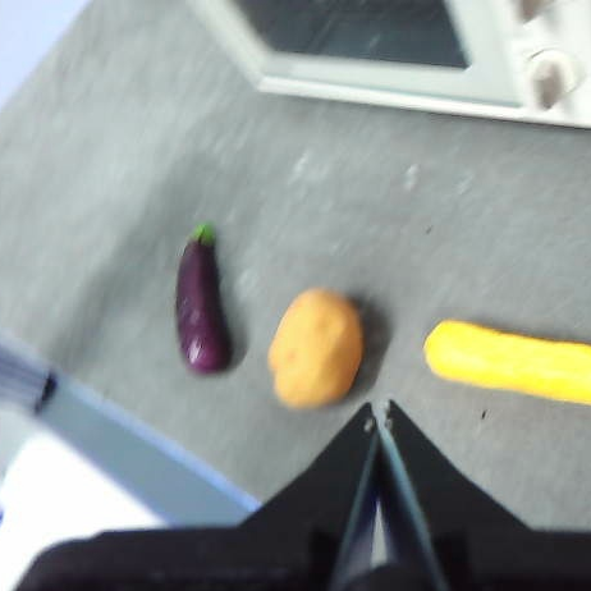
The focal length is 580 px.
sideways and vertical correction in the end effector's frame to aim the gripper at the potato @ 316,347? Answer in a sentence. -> You'd move 4.3cm left and 9.8cm down.
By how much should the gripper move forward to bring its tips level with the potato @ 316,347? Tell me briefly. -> Something like 24.5cm.
